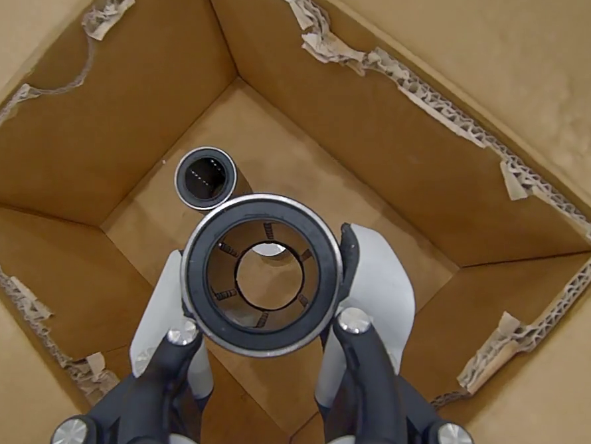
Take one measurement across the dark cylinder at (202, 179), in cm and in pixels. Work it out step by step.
Real size ~ 5.1 cm
Edge pixels: (178, 195), (233, 160)
Apparent size = sqrt((233 - 178)**2 + (195 - 160)**2) = 65 px
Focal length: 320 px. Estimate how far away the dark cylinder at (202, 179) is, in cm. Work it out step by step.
Depth = focal length * real size / apparent size = 320 * 5.1 / 65 = 25.1 cm
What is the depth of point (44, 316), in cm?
17.5
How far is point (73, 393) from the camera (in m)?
0.158
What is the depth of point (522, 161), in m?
0.135
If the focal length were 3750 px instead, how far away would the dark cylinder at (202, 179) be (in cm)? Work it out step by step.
Depth = focal length * real size / apparent size = 3750 * 5.1 / 65 = 294.2 cm
